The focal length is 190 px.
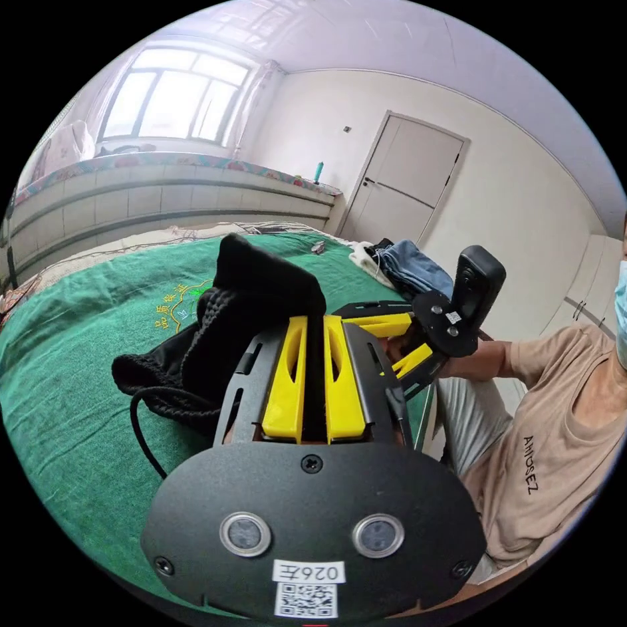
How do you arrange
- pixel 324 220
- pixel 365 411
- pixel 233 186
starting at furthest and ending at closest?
pixel 324 220
pixel 233 186
pixel 365 411

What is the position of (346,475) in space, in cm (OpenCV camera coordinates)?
(0.9, 4.7, 4.1)

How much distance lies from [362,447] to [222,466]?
4.5cm

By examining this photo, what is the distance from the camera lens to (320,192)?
7.429 ft

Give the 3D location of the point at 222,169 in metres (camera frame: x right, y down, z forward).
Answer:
(-0.726, -1.144, 1.134)

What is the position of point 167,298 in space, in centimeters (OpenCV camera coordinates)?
(-32.8, -3.7, 34.8)

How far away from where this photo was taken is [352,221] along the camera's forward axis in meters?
2.607

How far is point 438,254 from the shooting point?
2.143 metres

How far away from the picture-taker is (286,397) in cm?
7.3

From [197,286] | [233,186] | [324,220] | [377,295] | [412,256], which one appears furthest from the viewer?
[324,220]

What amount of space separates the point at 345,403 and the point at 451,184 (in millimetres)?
2946

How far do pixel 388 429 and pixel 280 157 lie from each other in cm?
390.8

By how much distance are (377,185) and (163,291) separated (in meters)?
2.844

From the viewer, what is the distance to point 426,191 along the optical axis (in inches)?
75.04

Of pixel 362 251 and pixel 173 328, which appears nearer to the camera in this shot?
pixel 173 328

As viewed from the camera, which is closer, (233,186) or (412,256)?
(412,256)

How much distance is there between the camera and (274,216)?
6.332 feet

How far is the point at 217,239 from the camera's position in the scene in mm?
616

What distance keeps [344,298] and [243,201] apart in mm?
1544

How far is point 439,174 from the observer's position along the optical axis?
5.610 feet

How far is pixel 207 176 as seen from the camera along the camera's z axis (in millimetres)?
1083

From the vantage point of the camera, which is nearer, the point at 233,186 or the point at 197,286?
the point at 197,286

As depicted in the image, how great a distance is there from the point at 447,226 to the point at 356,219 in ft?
4.311
